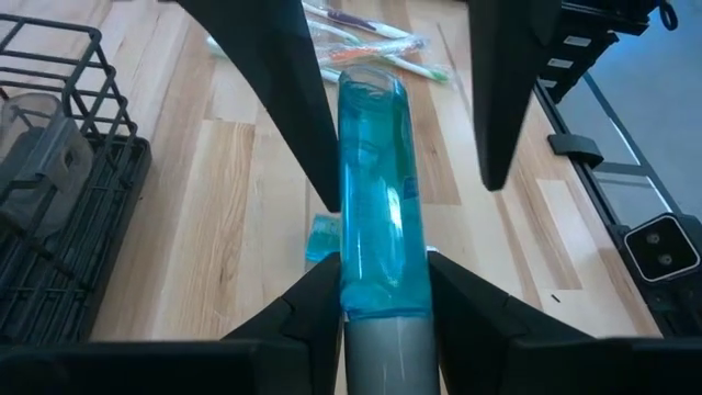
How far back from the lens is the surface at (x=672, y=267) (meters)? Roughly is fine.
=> roughly 0.27m
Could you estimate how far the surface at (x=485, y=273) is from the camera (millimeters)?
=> roughly 270mm
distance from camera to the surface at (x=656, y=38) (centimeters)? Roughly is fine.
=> roughly 278cm
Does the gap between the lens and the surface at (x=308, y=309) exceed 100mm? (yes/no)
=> no
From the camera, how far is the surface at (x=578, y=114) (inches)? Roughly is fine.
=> roughly 79in
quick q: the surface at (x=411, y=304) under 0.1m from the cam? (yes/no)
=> yes
